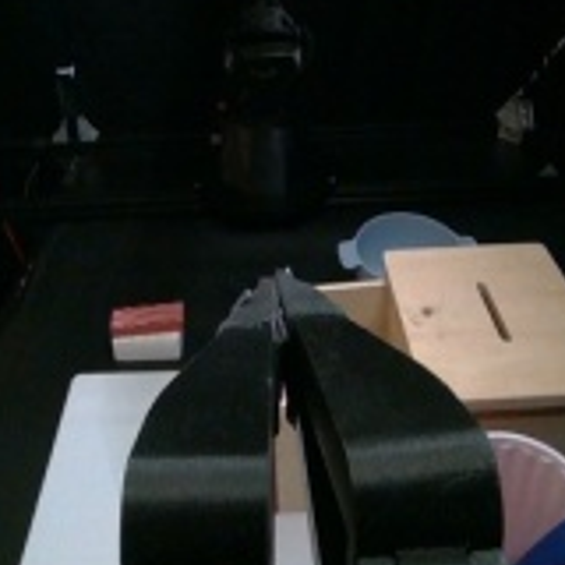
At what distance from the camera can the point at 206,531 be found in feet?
0.234

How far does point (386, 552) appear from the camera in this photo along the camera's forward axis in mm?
74

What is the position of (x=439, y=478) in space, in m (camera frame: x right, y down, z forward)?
(0.020, 0.019, 0.074)

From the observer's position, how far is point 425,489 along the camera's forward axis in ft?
0.241

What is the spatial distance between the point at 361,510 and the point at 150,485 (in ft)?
0.091

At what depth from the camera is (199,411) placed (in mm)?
85

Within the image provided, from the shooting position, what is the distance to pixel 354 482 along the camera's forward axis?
0.250 ft

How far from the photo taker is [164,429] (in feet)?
0.266

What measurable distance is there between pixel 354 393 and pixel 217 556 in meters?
0.029

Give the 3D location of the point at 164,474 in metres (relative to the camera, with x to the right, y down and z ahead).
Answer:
(-0.016, 0.019, 0.073)

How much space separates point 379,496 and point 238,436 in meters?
0.020

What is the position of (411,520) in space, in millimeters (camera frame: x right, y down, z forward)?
(16, 23, 73)

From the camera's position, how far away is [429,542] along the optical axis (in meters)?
0.074

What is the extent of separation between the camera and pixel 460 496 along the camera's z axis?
0.074 metres

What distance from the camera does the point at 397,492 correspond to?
7.3cm
